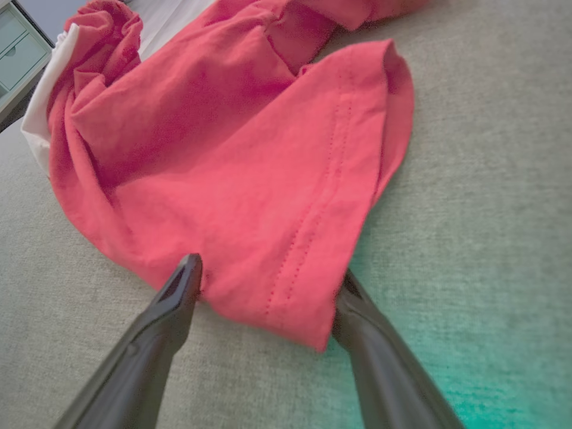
> What depth does the camera see pixel (128, 187) at, in cm? Round it.
13 cm.
> how far is it pixel (538, 364) to pixel (451, 146)
Give it in cm. Round it.
7 cm.
> How much further from the camera does pixel (451, 146) appear to be than pixel (538, 364), in cm? Round it.
4 cm.
> What's the distance to pixel (207, 383) from the camera position, in cm? Round it.
9 cm.
> Guess how far pixel (462, 206) is from the lens. Give it in cm. Round it.
10 cm.
> How far does pixel (353, 83) lie from the point of view of this shot, in cm? Round it.
12 cm.
> please estimate depth for pixel (386, 364)
Give it in cm. Round it.
6 cm.
